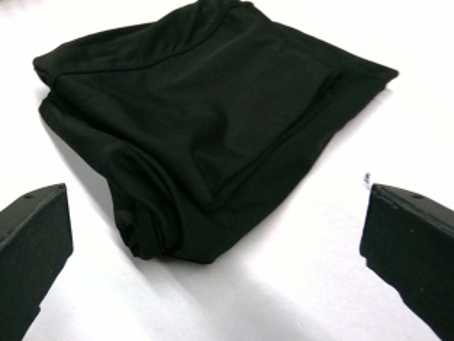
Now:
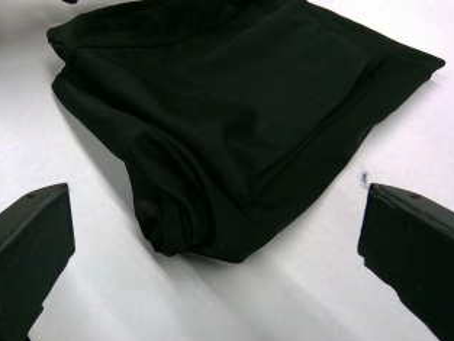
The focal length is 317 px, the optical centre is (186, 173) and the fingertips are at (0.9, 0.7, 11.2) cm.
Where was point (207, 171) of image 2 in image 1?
[176, 181]
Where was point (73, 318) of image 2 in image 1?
[59, 319]
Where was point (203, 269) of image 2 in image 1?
[178, 270]
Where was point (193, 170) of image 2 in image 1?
[164, 181]
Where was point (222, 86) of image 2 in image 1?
[194, 103]
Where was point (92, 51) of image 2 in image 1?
[73, 77]
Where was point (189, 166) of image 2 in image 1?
[160, 177]
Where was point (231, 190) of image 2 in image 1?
[197, 198]
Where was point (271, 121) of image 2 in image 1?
[238, 133]
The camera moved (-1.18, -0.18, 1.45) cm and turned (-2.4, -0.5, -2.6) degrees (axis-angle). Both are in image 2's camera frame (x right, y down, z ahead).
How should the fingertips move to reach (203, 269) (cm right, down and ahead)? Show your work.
Match in image 1: (178, 270)
Lens distortion: small
With the camera's turn undone = (178, 270) rotated by (2.4, 0.5, 2.6) degrees = (177, 255)
Disparity in x = 177 − 203 = -26 px
Pixels from centre = 177 − 186 = -9 px
Depth = (focal length × move right − pixels from centre × move ahead) ÷ disparity = (317 × (-1.18) − (-9) × 1.45) ÷ (-26) = (-374.06 − (-13.05)) ÷ (-26) = -361.01 ÷ (-26) = 13.9 cm
Right of the camera = (x − centre x) × depth ÷ focal length = (203 − 186) × 13.9 ÷ 317 = 0.7 cm
Down from the camera = (y − centre y) × depth ÷ focal length = (269 − 173) × 13.9 ÷ 317 = 4.2 cm
Offset = (right, down, depth) − fingertips = (0.7, 4.2, 13.9) − (0.9, 0.7, 11.2) = (-0.2, 3.5, 2.7) cm
Would the fingertips close on that exact spot? no
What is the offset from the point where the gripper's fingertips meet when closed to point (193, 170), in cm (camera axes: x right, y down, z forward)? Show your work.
Match in image 1: (164, 181)
Lens distortion: small
With the camera's turn undone = (164, 181) rotated by (2.4, 0.5, 2.6) degrees = (167, 167)
Disparity in x = 167 − 193 = -26 px
Pixels from centre = 167 − 186 = -19 px
Depth = (focal length × move right − pixels from centre × move ahead) ÷ disparity = (317 × (-1.18) − (-19) × 1.45) ÷ (-26) = (-374.06 − (-27.55)) ÷ (-26) = -346.51 ÷ (-26) = 13.3 cm
Right of the camera = (x − centre x) × depth ÷ focal length = (193 − 186) × 13.3 ÷ 317 = 0.3 cm
Down from the camera = (y − centre y) × depth ÷ focal length = (170 − 173) × 13.3 ÷ 317 = -0.1 cm
Offset = (right, down, depth) − fingertips = (0.3, -0.1, 13.3) − (0.9, 0.7, 11.2) = (-0.6, -0.8, 2.1) cm
Would the fingertips close on that exact spot? no
